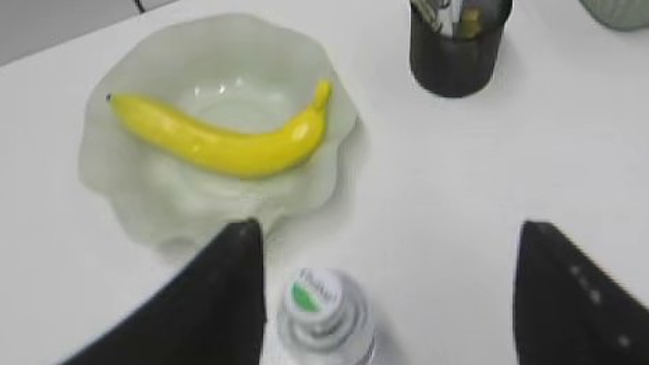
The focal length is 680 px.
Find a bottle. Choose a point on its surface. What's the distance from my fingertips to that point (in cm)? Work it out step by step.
Where the fingertips would meet: at (389, 286), depth ≈ 12.0 cm
Bottle: at (325, 325), depth ≈ 36.9 cm
Ahead = object depth − fingertip depth = 36.9 − 12.0 = 24.9 cm
Right of the fingertips ≈ -2.9 cm
Down from the fingertips ≈ 9.4 cm
Distance = √(ahead² + right² + down²) = √(24.9² + (-2.9)² + 9.4²) = 26.8 cm
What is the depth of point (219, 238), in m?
0.109
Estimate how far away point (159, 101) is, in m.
0.595
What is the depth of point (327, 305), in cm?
36.3
